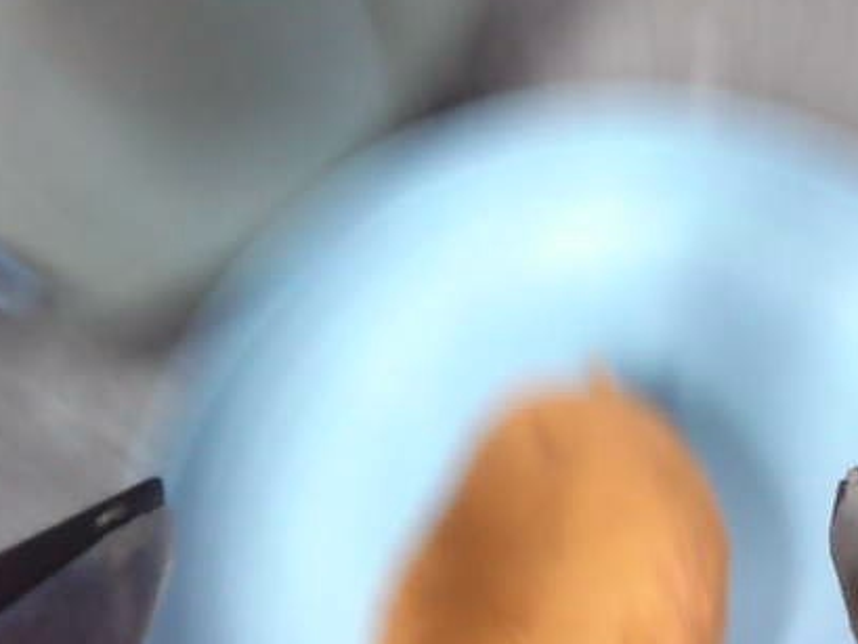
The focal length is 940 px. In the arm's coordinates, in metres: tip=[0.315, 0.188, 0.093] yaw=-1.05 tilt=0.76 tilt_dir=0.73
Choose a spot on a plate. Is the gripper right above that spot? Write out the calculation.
Plate: at (775, 282)
Where the gripper would land: (533, 531)
Gap right in the picture ≈ 0.047 m
Gap up in the picture ≈ 0.062 m
Picture right, in the arm's axes = (cos(yaw), sin(yaw)) = (cos(-1.05), sin(-1.05)) = (0.498, -0.867)
Picture up, in the arm's axes = (-sin(yaw), cos(yaw)) = (0.867, 0.498)
Move = gap right * picture right + gap up * picture up = 0.047 * (0.498, -0.867) + 0.062 * (0.867, 0.498) = (0.077, -0.010) m
Goal = tip + move = (0.315, 0.188) + (0.077, -0.010) = (0.392, 0.178) m
Distance to move = sqrt(0.077^2 + (-0.010)^2) = 0.078 m
Lined up (within 0.02 m)? 0.078 >= 0.02, so no
